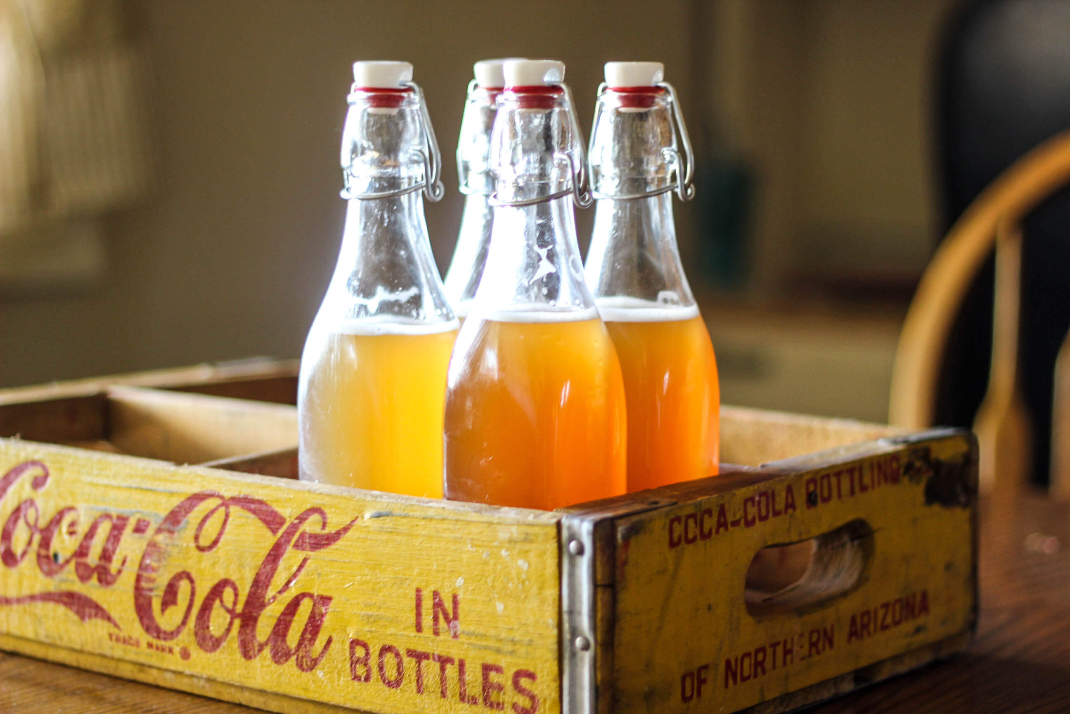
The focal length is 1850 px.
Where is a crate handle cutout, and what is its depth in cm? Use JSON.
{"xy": [808, 571], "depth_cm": 85.4}
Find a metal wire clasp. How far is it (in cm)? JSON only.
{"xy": [573, 163], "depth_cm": 79.4}
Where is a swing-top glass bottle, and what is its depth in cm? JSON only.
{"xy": [535, 323], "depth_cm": 79.3}
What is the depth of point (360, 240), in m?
0.866
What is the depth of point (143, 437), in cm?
107.8
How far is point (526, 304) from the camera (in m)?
0.802
